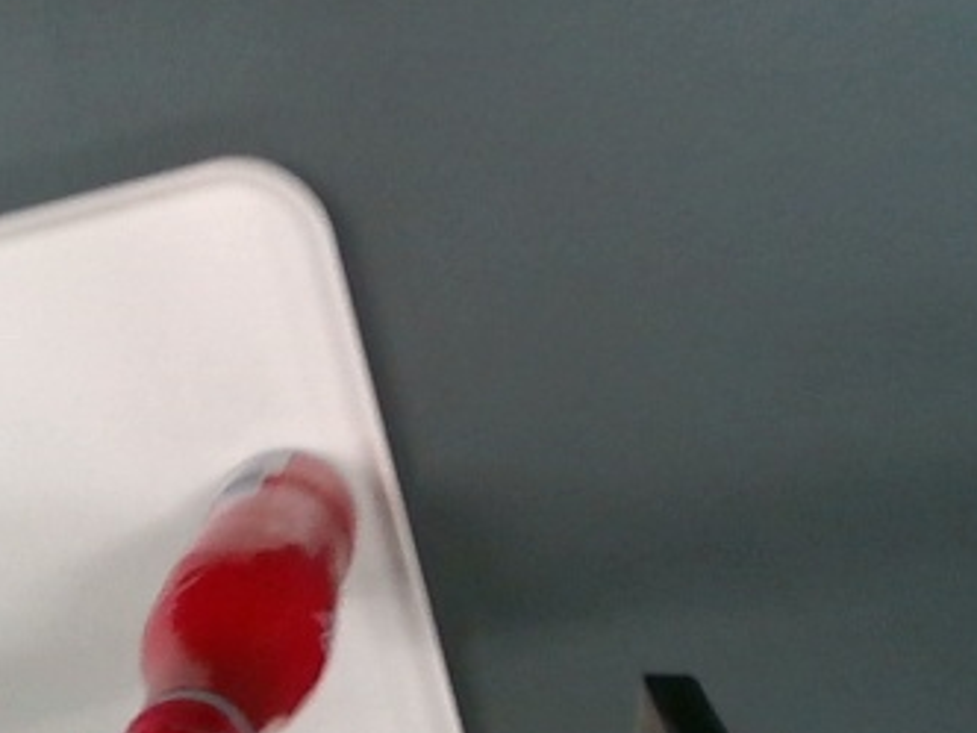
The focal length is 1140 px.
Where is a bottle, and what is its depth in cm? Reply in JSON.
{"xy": [236, 643], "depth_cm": 25.1}
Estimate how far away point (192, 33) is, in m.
0.332
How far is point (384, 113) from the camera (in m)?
0.336
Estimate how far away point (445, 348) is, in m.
0.347
